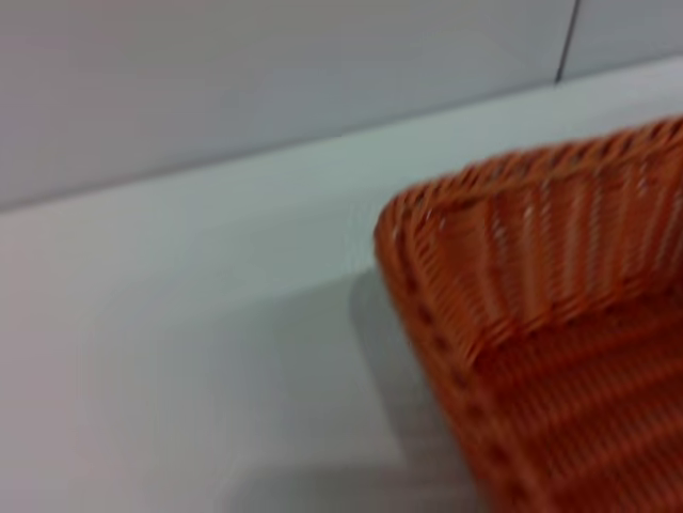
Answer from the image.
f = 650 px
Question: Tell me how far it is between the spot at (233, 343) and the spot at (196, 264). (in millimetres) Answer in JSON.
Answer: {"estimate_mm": 61}

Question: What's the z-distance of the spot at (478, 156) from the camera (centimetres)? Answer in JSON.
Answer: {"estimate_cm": 42.8}

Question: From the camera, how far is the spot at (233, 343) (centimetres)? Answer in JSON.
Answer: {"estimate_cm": 33.7}

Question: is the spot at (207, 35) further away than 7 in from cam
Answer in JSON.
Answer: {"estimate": true}

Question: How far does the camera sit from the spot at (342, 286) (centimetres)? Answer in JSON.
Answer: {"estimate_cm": 35.9}

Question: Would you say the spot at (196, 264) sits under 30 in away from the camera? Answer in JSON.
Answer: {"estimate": true}

